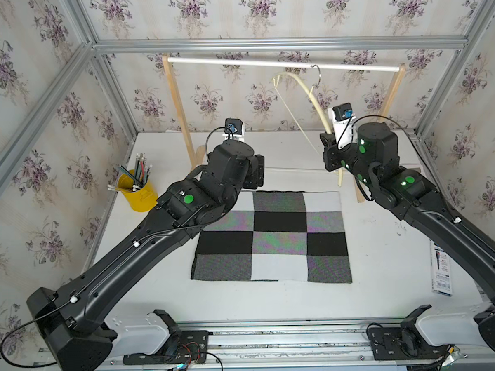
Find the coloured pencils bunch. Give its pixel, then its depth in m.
(139, 180), 0.962 m
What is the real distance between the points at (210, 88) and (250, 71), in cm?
16.8
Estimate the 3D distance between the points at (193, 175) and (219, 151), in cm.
7.5
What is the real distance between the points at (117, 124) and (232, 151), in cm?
86.8
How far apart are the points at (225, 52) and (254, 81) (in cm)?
14.7
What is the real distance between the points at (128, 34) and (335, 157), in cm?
77.7
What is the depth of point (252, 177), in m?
0.62
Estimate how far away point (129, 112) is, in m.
1.19
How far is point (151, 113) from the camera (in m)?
1.21
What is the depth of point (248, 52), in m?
1.03
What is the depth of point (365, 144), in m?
0.54
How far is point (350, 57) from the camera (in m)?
1.04
